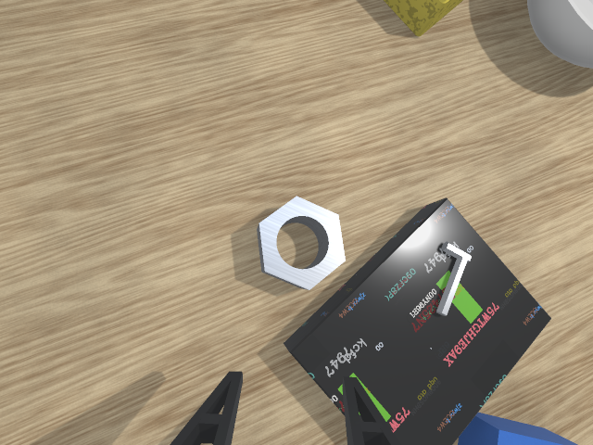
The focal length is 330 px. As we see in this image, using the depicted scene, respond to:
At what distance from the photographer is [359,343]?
0.491ft

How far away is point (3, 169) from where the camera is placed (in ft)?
0.509

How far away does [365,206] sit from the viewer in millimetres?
184

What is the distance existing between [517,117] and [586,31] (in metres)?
0.051

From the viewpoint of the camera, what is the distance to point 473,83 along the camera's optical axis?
210 millimetres

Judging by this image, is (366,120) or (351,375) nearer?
(351,375)

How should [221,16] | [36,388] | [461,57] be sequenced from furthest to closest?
[461,57]
[221,16]
[36,388]

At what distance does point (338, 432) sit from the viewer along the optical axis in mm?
163

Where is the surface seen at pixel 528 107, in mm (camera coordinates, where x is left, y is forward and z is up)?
(-152, 215, 75)

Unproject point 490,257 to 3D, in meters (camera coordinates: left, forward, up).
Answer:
(-0.099, 0.169, -0.018)

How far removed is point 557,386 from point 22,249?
288 mm

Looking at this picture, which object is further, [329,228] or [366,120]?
[366,120]

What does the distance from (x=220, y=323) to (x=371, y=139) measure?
130 millimetres

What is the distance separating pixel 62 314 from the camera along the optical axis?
0.150m

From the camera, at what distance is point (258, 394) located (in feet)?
0.521

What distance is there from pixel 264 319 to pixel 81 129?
0.132 m

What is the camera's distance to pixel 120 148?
0.544 feet
